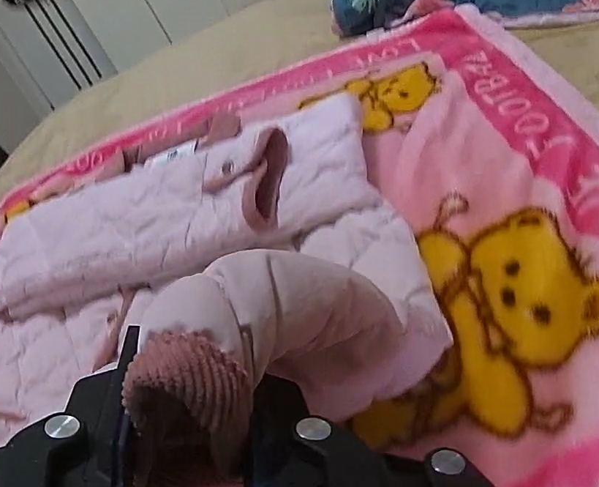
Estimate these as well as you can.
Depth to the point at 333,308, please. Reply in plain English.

The depth is 4.4 inches.

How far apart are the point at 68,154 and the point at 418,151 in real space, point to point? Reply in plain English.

My estimate is 36.1 inches.

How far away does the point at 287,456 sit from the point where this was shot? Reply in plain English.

That's 3.0 inches.

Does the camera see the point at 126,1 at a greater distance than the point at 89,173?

Yes.

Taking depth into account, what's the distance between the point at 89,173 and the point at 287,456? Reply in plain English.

They're about 32.7 inches apart.

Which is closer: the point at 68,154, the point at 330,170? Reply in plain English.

That would be the point at 330,170.

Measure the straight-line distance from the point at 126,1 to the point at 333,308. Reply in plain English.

Roughly 110.7 inches in a straight line.

